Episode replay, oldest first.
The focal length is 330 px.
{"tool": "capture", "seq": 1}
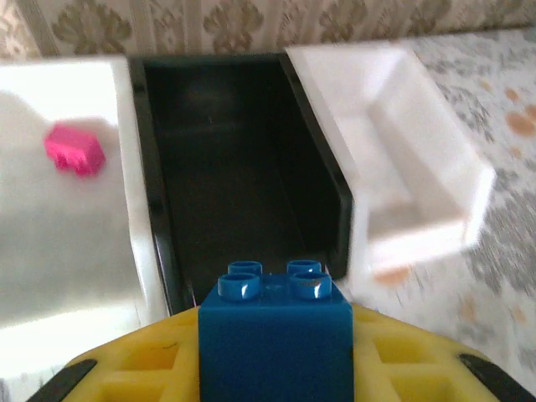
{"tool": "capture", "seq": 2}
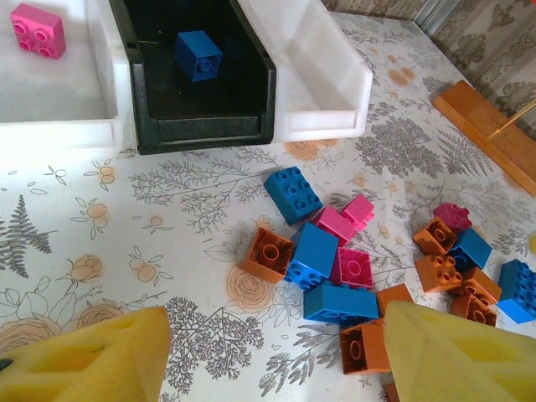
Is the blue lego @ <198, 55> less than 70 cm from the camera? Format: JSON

{"estimate": true}

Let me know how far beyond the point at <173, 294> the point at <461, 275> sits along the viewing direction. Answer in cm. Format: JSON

{"estimate_cm": 9.1}

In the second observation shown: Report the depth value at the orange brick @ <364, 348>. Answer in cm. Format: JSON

{"estimate_cm": 22.9}

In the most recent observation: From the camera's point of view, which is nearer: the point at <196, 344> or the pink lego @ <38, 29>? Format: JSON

{"estimate": "point at <196, 344>"}

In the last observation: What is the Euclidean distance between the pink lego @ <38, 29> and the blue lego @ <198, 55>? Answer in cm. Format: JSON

{"estimate_cm": 13.5}

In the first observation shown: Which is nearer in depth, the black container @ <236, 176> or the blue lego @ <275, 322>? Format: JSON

{"estimate": "blue lego"}

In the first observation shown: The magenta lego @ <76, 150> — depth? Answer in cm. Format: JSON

{"estimate_cm": 23.5}

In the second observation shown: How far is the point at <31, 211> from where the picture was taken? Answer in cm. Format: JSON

{"estimate_cm": 22.5}

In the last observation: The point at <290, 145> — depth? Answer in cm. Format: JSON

{"estimate_cm": 35.6}

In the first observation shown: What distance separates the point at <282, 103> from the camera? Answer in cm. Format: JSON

{"estimate_cm": 25.8}

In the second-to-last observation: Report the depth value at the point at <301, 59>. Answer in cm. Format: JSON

{"estimate_cm": 25.9}

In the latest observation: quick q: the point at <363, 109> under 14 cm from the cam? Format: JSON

{"estimate": false}

